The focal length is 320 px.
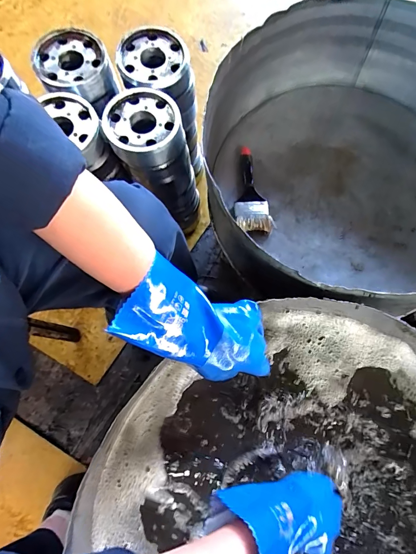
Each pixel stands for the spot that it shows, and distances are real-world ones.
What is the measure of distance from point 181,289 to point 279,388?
240mm

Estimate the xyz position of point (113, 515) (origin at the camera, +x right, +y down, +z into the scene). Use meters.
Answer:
(-0.131, 0.338, 0.435)

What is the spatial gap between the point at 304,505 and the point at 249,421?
0.439 ft

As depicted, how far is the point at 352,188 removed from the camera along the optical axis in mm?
709

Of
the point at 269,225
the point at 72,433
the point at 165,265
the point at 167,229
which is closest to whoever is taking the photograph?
the point at 165,265

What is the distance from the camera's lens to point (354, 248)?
2.153 feet

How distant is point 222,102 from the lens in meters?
0.734

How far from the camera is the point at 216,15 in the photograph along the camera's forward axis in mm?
1083

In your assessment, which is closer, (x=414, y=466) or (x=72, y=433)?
(x=414, y=466)

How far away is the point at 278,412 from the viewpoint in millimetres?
472

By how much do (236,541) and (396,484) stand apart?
292 mm

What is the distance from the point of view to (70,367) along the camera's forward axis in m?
0.806

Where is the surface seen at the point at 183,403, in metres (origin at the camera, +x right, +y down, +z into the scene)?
(-0.036, 0.197, 0.481)

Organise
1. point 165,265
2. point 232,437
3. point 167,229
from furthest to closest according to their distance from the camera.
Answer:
point 232,437, point 167,229, point 165,265

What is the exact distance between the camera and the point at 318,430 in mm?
471

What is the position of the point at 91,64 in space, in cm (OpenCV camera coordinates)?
(-19.5, -36.0, 64.0)

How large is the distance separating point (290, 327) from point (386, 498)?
11.64 inches

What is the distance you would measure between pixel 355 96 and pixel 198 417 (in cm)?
77.7

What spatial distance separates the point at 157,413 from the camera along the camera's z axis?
18.82 inches

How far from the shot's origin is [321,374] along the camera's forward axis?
0.497 m

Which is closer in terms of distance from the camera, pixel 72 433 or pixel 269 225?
pixel 269 225

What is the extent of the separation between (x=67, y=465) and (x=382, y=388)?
69.5cm
